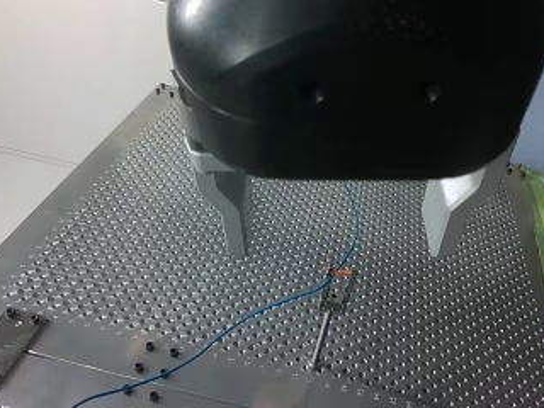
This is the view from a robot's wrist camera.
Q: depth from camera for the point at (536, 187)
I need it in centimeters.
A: 103.2
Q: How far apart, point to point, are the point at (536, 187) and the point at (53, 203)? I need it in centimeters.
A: 90.0
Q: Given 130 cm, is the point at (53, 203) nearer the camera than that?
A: yes
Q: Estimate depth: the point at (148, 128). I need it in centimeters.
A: 102.4
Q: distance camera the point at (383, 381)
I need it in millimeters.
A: 622
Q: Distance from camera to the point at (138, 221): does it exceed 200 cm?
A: no
